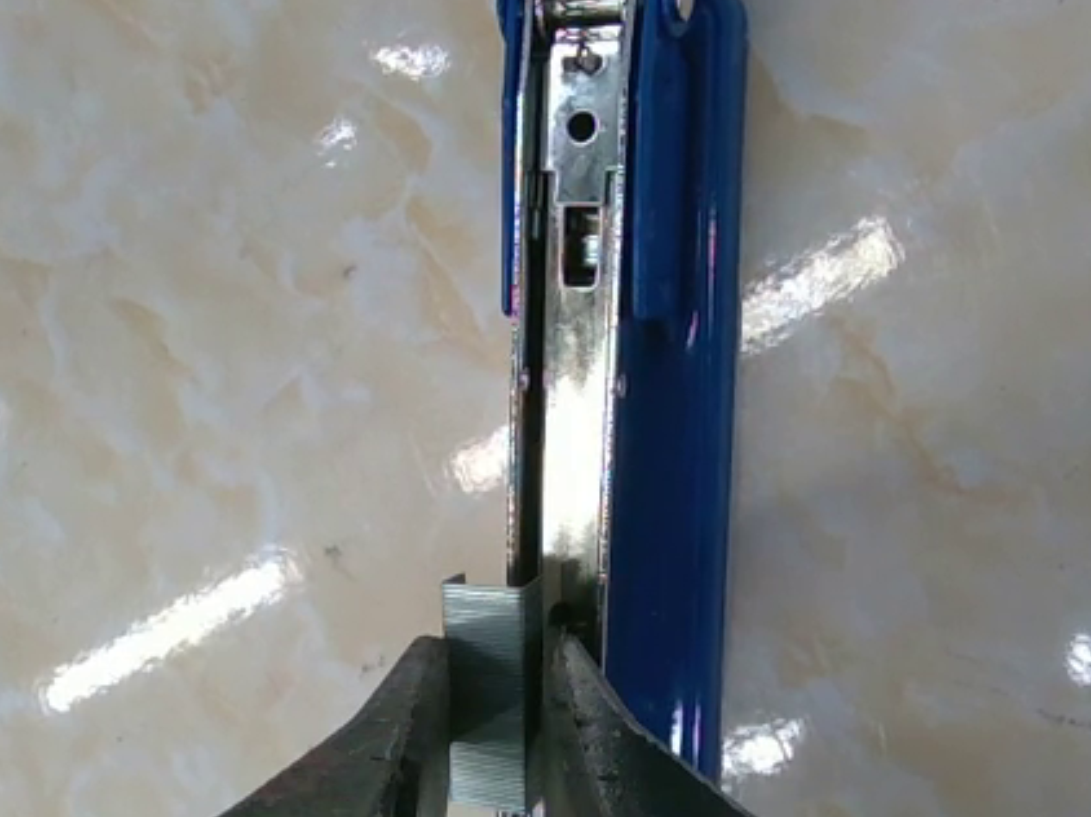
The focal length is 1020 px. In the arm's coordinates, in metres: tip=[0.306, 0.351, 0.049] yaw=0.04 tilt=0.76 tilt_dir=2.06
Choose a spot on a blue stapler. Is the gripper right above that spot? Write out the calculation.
Blue stapler: at (624, 47)
Going straight down, the gripper lands at: (499, 657)
Gap right in the image ≈ 0.015 m
Gap up in the image ≈ 0.083 m
Image right, in the arm's axes = (cos(yaw), sin(yaw)) = (cos(0.04), sin(0.04)) = (0.999, 0.040)
Image up, in the arm's axes = (-sin(yaw), cos(yaw)) = (-0.040, 0.999)
Move = gap right × image right + gap up × image up = 0.015 × (0.999, 0.040) + 0.083 × (-0.040, 0.999) = (0.012, 0.084) m
Target = tip + move = (0.306, 0.351) + (0.012, 0.084) = (0.318, 0.435) m
Length of the move = √(0.012² + 0.084²) = 0.085 m
Lined up (within 0.02 m)? 0.085 ≥ 0.02, so no
